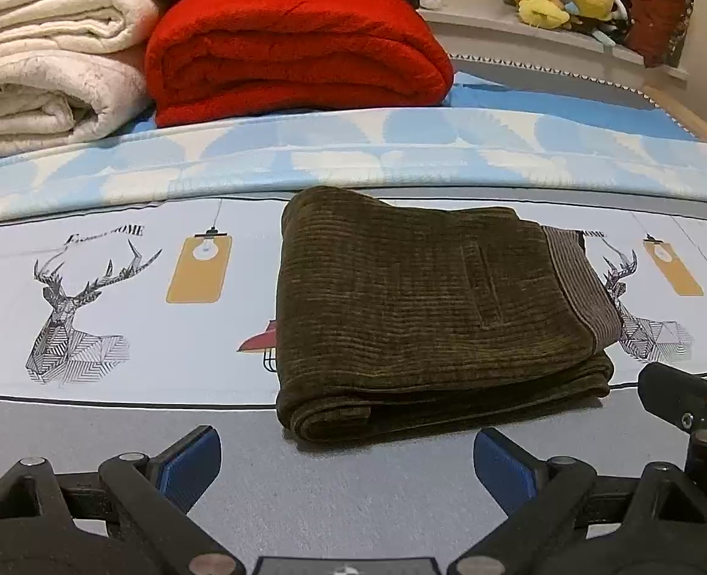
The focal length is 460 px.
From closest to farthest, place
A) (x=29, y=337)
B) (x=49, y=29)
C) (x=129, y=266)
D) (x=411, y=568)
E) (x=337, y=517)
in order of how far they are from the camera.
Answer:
(x=411, y=568)
(x=337, y=517)
(x=29, y=337)
(x=129, y=266)
(x=49, y=29)

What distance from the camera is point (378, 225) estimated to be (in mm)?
449

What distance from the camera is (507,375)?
0.328 m

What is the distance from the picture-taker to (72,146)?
763mm

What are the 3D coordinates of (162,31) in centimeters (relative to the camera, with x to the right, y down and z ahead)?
(-34.5, -47.4, 69.0)

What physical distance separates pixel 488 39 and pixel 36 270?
132.9 centimetres

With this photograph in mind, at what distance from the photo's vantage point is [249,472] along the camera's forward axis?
0.323 meters

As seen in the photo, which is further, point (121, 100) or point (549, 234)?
point (121, 100)

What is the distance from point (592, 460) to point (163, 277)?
47.6cm

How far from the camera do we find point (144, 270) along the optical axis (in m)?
0.498

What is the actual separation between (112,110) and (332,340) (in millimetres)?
700

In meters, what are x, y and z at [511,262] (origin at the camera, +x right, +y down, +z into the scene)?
(0.152, -0.026, 0.424)

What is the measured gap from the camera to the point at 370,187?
0.647 m

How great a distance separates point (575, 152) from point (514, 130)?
0.128 m

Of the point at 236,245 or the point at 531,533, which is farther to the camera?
the point at 236,245

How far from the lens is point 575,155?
0.766 meters

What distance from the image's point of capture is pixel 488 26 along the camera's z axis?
3.932 feet

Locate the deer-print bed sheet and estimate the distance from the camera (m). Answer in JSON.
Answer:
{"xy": [56, 293], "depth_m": 0.462}
